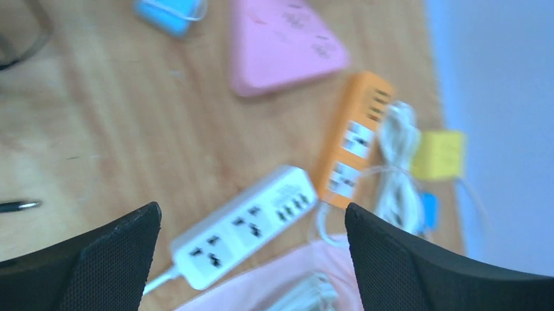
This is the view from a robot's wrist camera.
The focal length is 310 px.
If this photo were flipped left-to-right, would the teal charger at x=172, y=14 appear to the right or left of the socket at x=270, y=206?

right

To guide a person at the camera from the teal charger to the socket, do I say go left or right?

right

